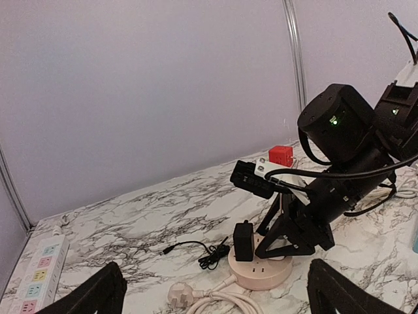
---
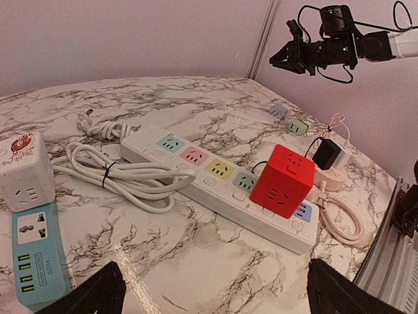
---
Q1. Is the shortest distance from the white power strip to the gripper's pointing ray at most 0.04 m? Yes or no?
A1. No

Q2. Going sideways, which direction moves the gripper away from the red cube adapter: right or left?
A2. left

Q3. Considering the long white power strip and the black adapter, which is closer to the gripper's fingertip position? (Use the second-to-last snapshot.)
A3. black adapter

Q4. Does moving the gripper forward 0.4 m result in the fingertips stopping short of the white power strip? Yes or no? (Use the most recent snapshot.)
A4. No

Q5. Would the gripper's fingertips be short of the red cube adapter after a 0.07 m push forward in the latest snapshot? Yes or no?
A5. Yes

